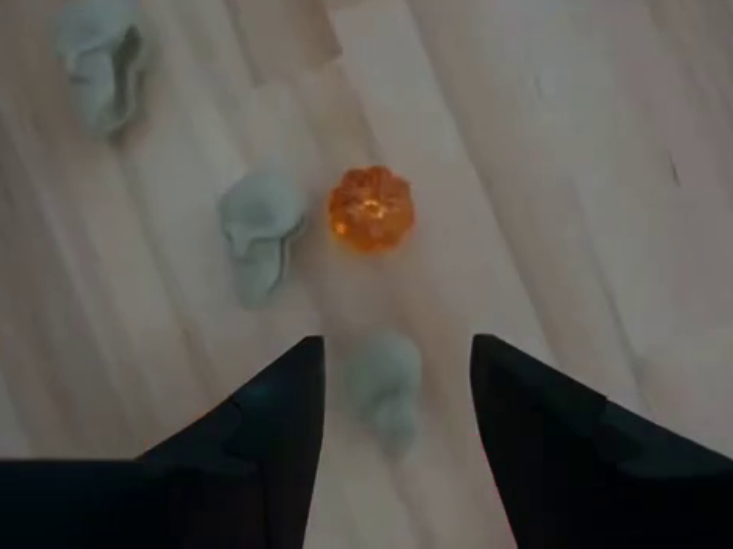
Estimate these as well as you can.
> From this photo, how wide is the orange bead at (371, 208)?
About 0.9 in.
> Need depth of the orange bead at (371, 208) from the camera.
About 5.2 in.
